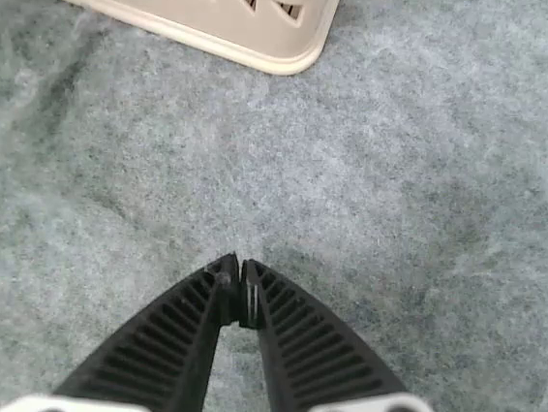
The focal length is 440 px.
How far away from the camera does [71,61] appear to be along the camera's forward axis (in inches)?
6.82

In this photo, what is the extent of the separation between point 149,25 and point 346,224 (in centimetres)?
11.2

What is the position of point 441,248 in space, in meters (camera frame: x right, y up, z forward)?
(0.063, -0.016, 0.166)

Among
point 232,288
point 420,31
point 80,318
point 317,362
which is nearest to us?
point 317,362

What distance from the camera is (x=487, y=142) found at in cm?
18.1

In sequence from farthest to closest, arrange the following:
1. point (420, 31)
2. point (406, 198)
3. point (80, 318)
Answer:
1. point (420, 31)
2. point (406, 198)
3. point (80, 318)

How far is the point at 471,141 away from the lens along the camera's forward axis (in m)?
0.18

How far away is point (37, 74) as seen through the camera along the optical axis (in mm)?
170

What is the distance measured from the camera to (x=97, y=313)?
148 millimetres

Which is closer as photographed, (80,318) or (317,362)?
(317,362)

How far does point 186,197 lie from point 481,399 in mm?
126

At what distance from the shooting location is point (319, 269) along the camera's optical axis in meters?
0.16

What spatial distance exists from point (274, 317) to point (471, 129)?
12.8cm

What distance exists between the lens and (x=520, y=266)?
0.546ft

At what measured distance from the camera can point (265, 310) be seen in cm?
10.5

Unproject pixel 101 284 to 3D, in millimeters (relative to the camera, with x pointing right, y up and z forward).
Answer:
(-59, -27, 151)

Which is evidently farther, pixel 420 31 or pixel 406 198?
pixel 420 31

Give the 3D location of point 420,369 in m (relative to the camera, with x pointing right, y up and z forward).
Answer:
(0.051, -0.056, 0.152)

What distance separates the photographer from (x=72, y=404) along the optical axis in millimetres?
70

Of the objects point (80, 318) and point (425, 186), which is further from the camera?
point (425, 186)

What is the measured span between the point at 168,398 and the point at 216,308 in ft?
0.11

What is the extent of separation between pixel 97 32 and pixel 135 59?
0.064 feet

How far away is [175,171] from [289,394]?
0.348 ft
